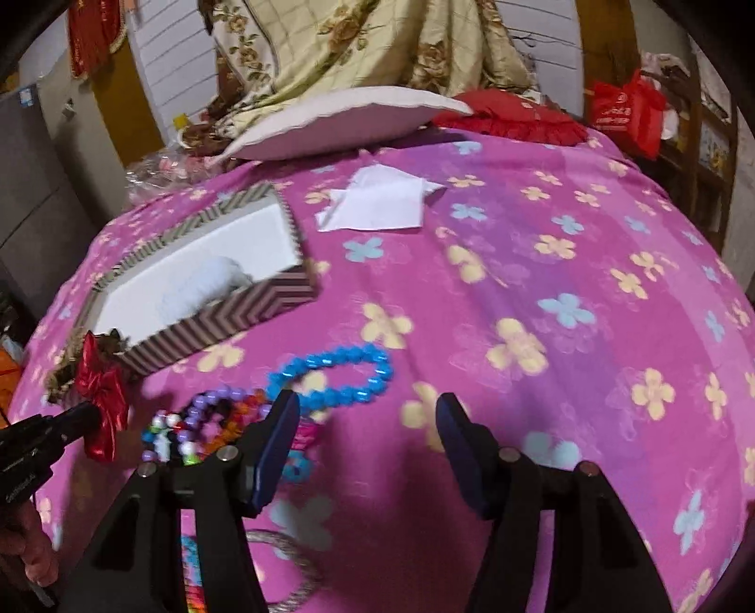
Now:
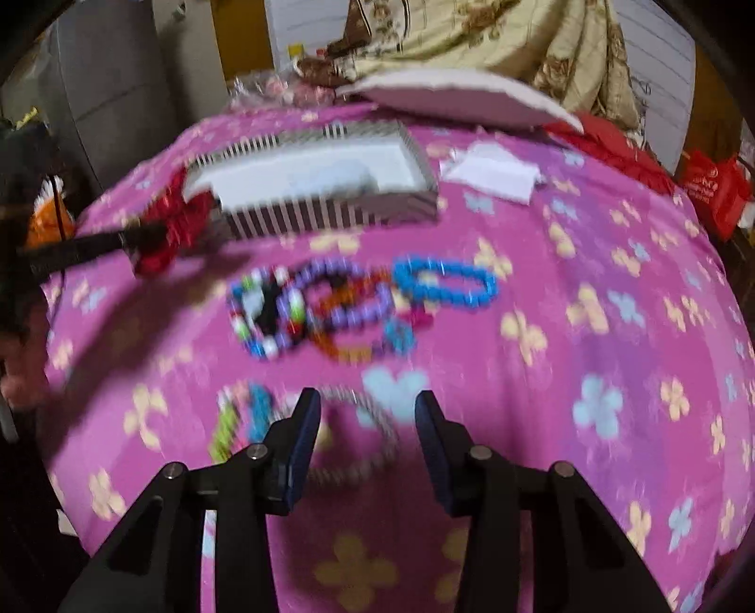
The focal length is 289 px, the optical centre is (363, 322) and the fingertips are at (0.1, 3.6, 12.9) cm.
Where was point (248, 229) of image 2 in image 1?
[144, 367]
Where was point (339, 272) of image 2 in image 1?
[223, 400]
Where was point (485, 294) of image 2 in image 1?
[377, 382]
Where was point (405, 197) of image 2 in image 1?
[266, 287]
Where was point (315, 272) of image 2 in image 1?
[201, 408]
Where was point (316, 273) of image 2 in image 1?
[202, 409]
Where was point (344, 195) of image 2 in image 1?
[207, 309]
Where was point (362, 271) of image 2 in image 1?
[243, 394]
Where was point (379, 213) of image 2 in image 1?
[249, 311]
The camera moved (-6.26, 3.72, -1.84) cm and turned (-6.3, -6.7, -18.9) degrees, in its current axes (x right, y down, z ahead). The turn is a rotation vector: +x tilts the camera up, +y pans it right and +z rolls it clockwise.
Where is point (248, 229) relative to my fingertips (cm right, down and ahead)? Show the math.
In image 1: (144, 367)
Lens distortion: too large to triangulate
Depth ≈ 23.1 cm
Right of the camera ≈ -10.2 cm
Down from the camera ≈ -8.1 cm
From the fingertips = (right, down, depth) − fingertips = (-10.2, -8.1, 23.1) − (0.1, 3.6, 12.9) = (-10.3, -11.7, 10.2) cm
Between the fingers? no
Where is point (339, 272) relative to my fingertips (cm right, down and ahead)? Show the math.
In image 1: (223, 400)
Lens distortion: too large to triangulate
Depth ≈ 19.2 cm
Right of the camera = (x − centre x) × depth / focal length = (339 − 363) × 19.2 / 289 = -1.6 cm
Down from the camera = (y − centre y) × depth / focal length = (272 − 322) × 19.2 / 289 = -3.3 cm
From the fingertips = (right, down, depth) − fingertips = (-1.6, -3.3, 19.2) − (0.1, 3.6, 12.9) = (-1.7, -6.9, 6.3) cm
Between the fingers? no
